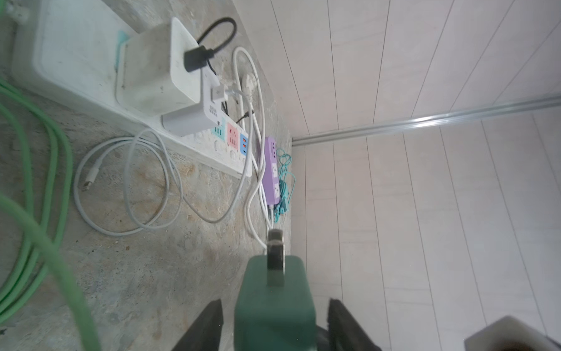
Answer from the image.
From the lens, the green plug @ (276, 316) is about 7 centimetres away.
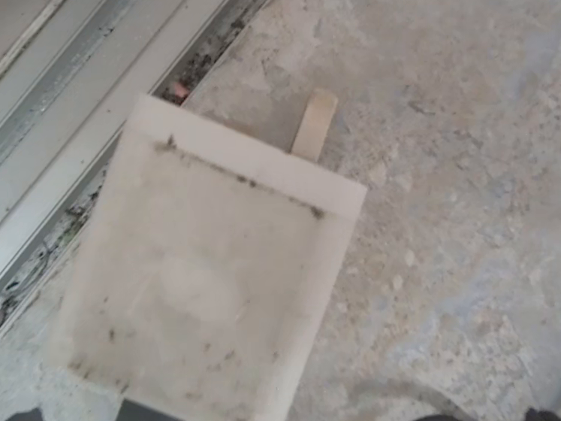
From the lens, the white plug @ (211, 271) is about 11 centimetres away.
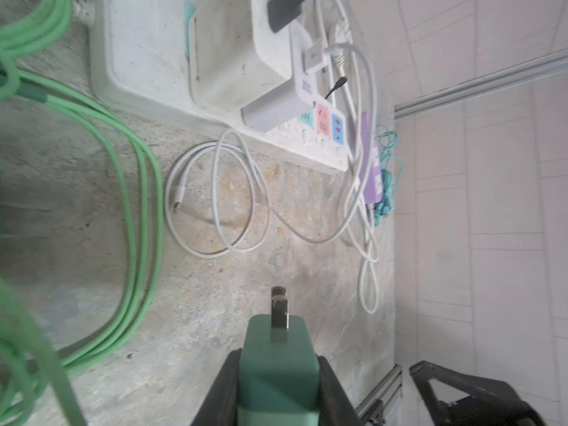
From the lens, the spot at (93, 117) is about 13 centimetres away.
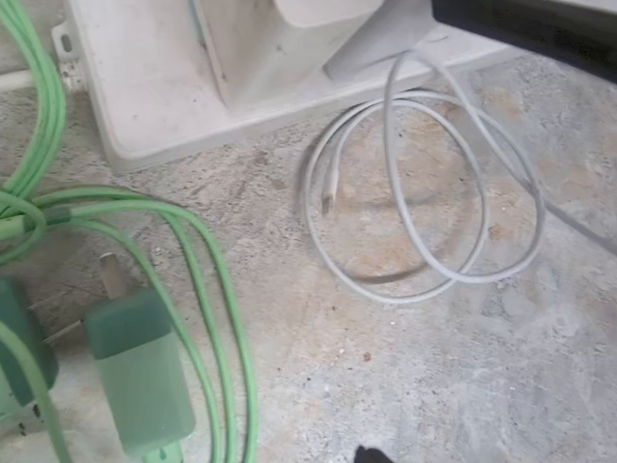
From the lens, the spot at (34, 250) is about 16 centimetres away.
